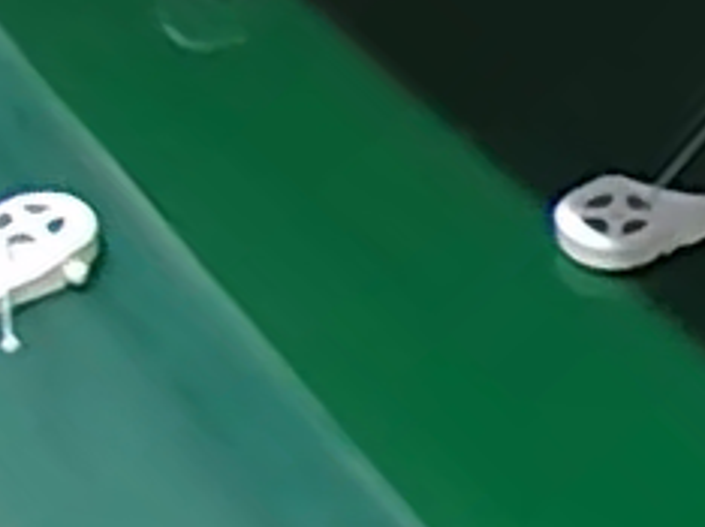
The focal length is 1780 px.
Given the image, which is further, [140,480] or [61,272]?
[61,272]

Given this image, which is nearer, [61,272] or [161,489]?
[161,489]

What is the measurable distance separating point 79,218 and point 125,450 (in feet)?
0.393

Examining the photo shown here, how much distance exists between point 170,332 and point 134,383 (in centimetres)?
2.7

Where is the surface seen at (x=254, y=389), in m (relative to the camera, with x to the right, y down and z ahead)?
(-0.035, 0.046, 0.645)

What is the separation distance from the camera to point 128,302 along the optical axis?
27.11 inches

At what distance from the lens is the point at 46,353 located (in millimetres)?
673

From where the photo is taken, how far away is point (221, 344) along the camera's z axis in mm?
663

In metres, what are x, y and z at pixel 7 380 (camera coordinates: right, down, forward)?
(-0.128, 0.043, 0.669)

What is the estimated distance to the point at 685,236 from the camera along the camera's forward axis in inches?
27.87

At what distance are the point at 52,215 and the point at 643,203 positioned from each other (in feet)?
0.770

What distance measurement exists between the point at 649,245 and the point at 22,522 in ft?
0.855

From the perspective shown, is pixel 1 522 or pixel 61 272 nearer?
pixel 1 522

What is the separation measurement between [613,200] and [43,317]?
0.226 m

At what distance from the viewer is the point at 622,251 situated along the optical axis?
0.695 metres

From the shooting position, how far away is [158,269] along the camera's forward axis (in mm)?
697

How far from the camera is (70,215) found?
0.714 m

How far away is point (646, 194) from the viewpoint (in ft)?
2.319

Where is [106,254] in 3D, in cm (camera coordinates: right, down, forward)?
(-9.7, -0.4, 70.7)

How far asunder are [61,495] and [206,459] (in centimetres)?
5.1

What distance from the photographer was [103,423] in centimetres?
64.4
